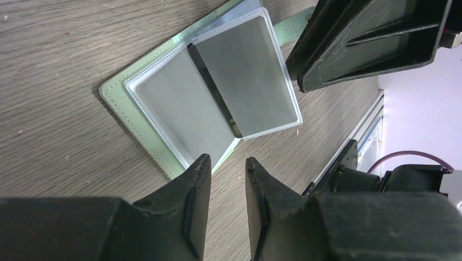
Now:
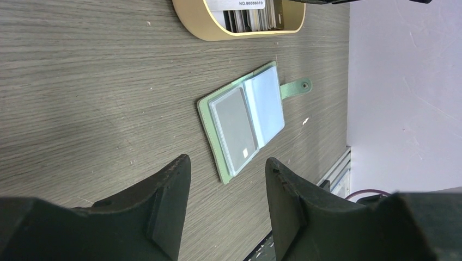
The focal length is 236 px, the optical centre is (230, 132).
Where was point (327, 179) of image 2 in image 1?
[353, 138]
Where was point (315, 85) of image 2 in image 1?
hidden
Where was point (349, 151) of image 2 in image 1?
[382, 95]
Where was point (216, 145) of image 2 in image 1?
[160, 150]
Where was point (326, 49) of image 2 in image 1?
out of view
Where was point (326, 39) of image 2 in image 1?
out of view
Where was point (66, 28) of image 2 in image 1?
out of view
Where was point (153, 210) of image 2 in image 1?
on the gripper
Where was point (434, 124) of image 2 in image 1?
out of view
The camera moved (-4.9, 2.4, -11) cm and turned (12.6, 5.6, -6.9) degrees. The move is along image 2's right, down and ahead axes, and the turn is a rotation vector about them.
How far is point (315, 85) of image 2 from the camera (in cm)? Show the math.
In image 1: hidden, so can't triangulate
Depth ≈ 46.4 cm
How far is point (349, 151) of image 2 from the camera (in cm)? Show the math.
In image 1: (382, 95)
Lens distortion: small
Corrected for the turn = (382, 95) rotated by (-12.6, -5.6, 6.9) degrees = (351, 164)
Disparity in y = 164 - 151 = 13 px
Pixels from centre = 164 - 132 = 32 px
Depth = (focal length * move down - pixels from centre * move ahead) / disparity = (236 * 2.4 - 32 * (-11)) / 13 = (566.4 - (-352)) / 13 = 918.4 / 13 = 70.6 cm
